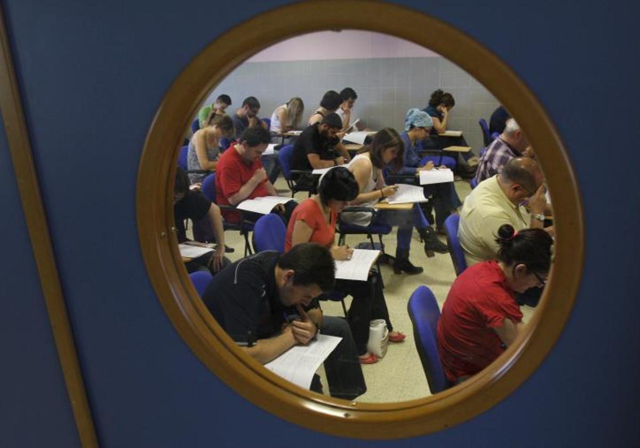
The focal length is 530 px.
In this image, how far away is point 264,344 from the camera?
186 cm

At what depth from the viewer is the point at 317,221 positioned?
2805 millimetres

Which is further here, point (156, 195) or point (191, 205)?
point (191, 205)

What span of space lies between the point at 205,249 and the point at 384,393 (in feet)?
4.05

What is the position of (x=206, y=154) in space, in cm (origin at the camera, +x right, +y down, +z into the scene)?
(-98, -60, 453)

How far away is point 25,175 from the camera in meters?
1.32

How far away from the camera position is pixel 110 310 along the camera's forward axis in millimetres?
1437

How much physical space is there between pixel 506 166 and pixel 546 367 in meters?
1.68

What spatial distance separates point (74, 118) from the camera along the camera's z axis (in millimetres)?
1272

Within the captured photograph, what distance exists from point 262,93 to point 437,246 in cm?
382

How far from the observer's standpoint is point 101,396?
157cm

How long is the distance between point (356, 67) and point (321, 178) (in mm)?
4118

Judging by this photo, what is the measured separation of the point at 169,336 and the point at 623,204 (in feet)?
3.62

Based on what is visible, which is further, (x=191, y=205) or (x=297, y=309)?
(x=191, y=205)

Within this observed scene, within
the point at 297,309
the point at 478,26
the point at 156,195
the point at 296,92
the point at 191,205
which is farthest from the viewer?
the point at 296,92

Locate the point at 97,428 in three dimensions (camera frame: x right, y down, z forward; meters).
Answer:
(-0.68, 0.62, 1.61)

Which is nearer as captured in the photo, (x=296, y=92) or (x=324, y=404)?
(x=324, y=404)

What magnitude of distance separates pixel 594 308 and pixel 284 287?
1.18 metres

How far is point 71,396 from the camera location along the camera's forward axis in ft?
5.08

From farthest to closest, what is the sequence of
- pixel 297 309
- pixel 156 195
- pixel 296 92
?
1. pixel 296 92
2. pixel 297 309
3. pixel 156 195

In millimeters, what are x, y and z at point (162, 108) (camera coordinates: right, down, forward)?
(-358, -263, 1198)

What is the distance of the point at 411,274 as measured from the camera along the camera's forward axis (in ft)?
13.1

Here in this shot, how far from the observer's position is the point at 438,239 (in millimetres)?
4527
